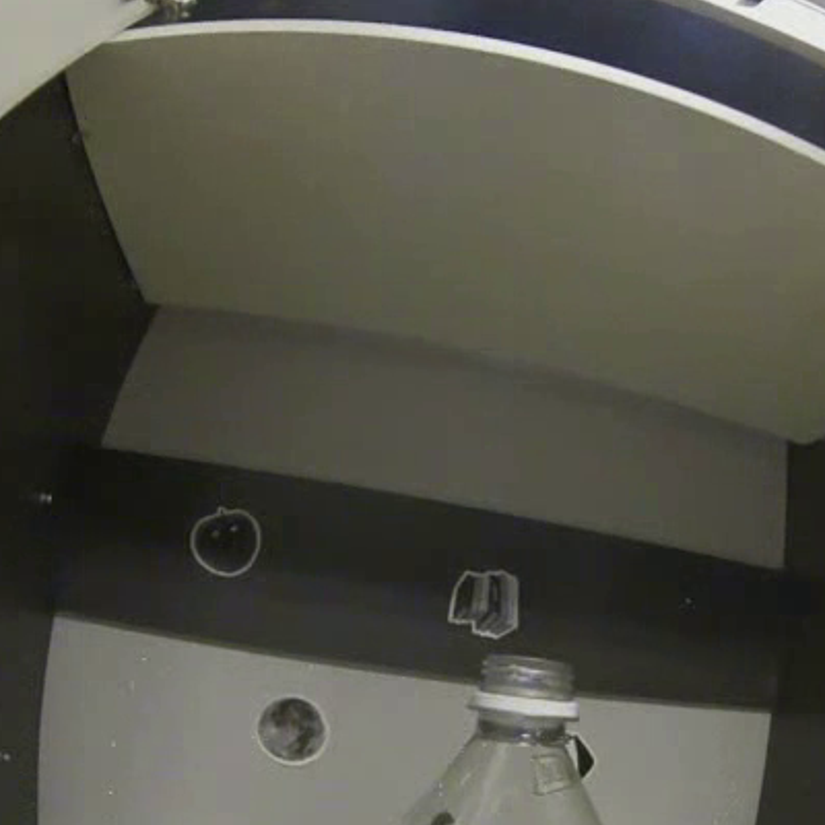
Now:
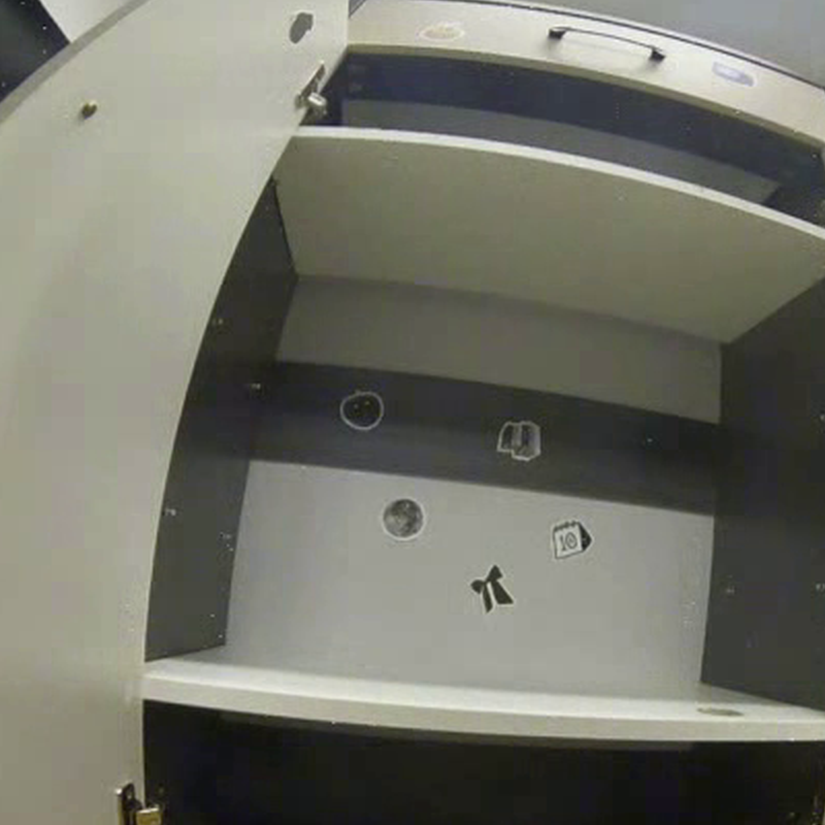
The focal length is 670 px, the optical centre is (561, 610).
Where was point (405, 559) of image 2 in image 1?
[296, 799]
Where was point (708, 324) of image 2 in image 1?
[783, 413]
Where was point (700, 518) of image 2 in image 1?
[750, 721]
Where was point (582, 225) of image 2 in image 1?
[634, 228]
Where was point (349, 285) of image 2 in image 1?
[227, 326]
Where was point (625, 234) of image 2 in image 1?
[708, 252]
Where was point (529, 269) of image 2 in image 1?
[520, 307]
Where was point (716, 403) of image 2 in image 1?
[780, 539]
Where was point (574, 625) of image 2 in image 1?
out of view
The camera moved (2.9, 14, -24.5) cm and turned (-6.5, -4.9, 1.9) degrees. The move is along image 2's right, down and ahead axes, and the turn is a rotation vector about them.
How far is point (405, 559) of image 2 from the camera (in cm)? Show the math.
Same point in image 1: (296, 799)
Lens distortion: too large to triangulate
Estimated depth ~ 61.9 cm
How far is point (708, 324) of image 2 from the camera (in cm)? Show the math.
Same point in image 1: (783, 413)
Lens distortion: too large to triangulate
Estimated depth ~ 64.1 cm
